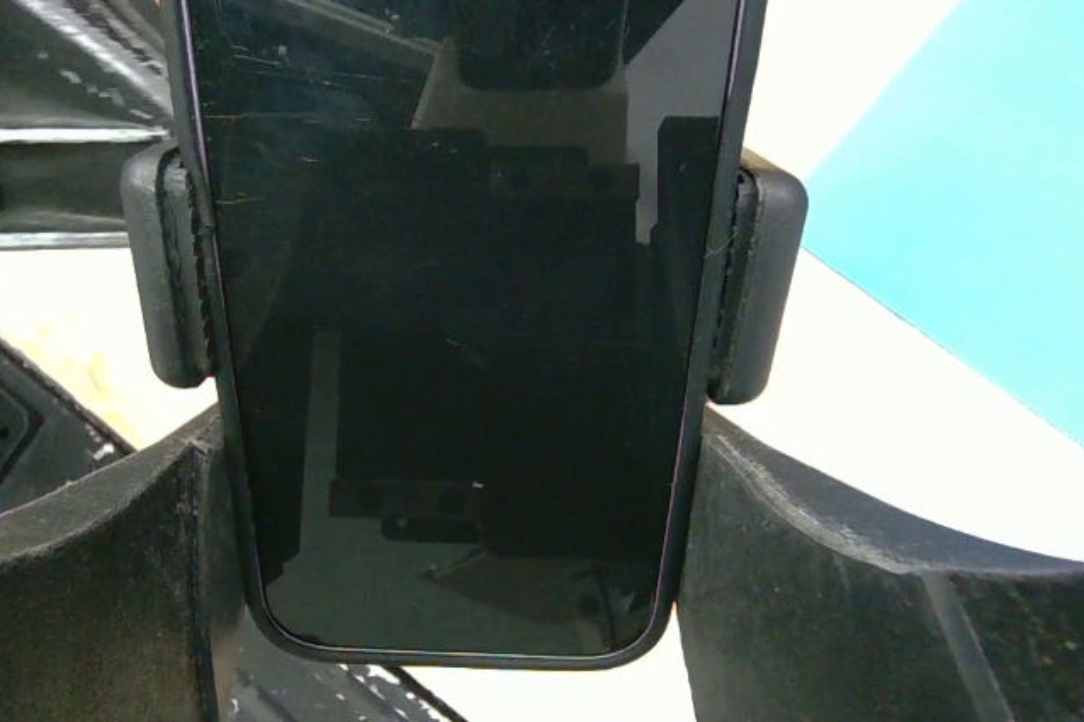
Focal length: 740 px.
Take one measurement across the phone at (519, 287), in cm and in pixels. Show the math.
True size ~ 7.0 cm
Edges: (211, 287), (719, 287)
Apparent size = 719 - 211 = 508 px
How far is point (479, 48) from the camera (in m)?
0.089
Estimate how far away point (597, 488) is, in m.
0.113
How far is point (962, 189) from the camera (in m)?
0.306
